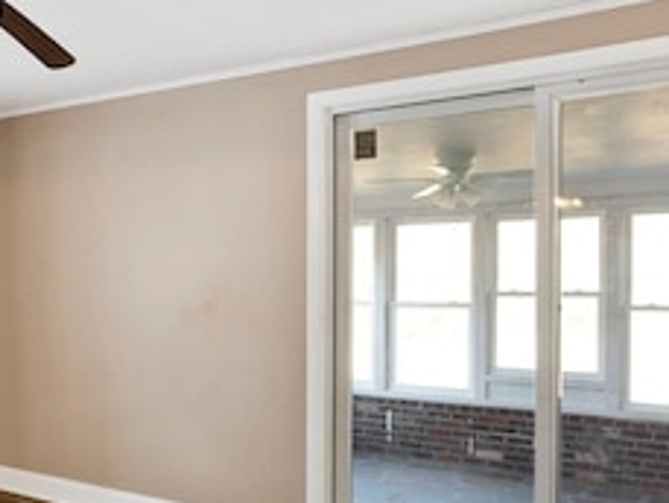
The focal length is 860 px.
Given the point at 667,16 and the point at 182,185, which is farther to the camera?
the point at 182,185

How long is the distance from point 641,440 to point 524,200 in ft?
3.67

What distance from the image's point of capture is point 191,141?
4.77 meters

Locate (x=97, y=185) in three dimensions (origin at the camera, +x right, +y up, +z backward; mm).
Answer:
(-1433, 404, -5041)

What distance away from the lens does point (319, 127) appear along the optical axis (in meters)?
4.43

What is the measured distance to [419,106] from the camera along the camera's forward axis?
4.33 m

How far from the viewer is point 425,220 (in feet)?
14.7

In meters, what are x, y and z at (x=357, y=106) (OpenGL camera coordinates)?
(0.07, 0.70, -4.40)

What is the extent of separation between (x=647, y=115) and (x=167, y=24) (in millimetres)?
1994

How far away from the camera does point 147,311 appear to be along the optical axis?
488cm

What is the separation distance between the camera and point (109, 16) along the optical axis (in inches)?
140

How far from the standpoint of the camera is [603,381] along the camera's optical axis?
3.98 meters

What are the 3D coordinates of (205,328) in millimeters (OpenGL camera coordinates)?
(-722, -429, -4710)

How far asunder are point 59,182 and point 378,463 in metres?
2.52

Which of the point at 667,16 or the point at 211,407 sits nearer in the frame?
the point at 667,16

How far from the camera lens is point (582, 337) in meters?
3.99

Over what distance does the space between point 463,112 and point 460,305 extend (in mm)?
910

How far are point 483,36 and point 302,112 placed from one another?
0.90 meters

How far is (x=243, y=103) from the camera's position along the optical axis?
464 centimetres

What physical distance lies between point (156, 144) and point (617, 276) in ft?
7.95

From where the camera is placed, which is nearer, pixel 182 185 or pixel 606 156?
pixel 606 156
